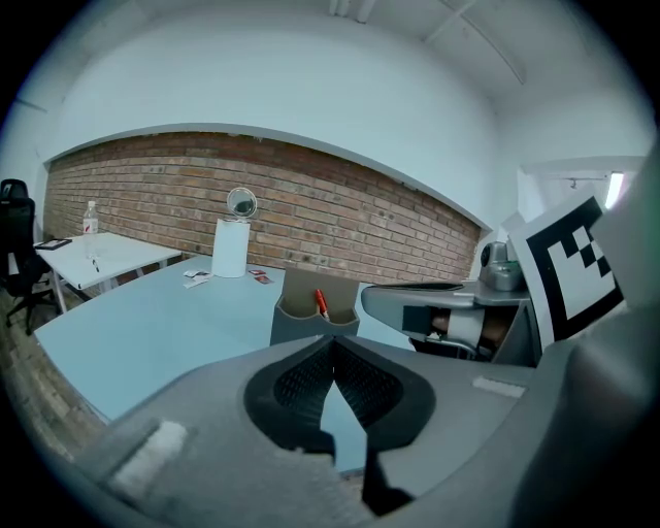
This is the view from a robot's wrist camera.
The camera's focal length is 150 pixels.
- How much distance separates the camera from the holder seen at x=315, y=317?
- Around 263 millimetres.
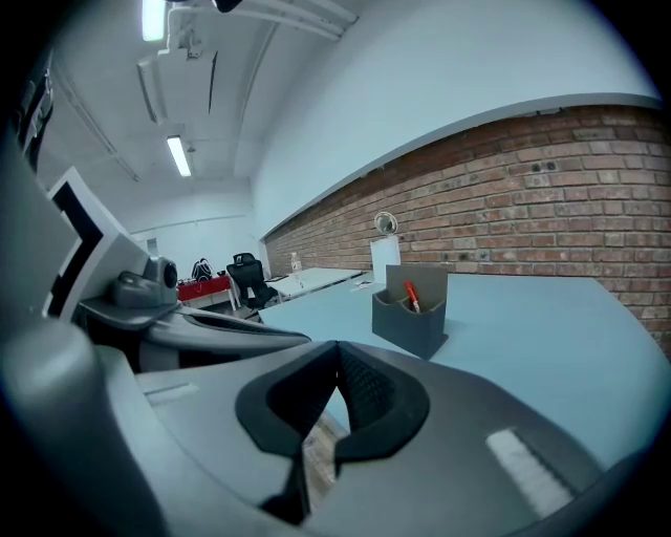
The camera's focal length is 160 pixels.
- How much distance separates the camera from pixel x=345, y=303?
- Around 596 millimetres.
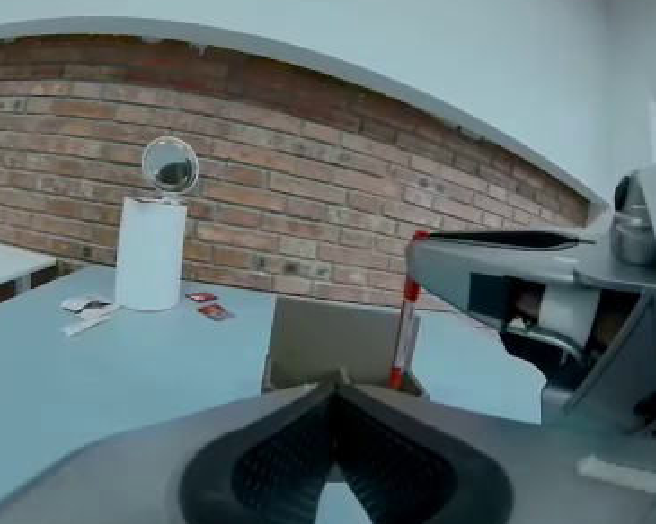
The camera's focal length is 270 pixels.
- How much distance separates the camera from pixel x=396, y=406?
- Around 88 millimetres.
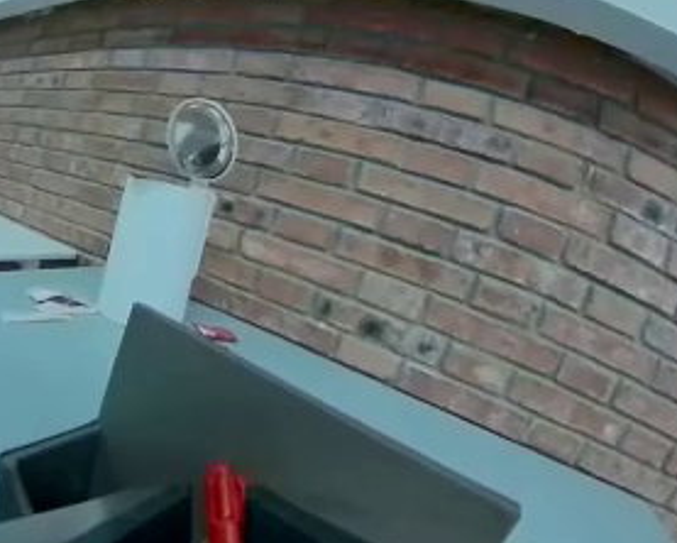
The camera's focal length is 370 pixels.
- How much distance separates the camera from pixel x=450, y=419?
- Around 598 millimetres.
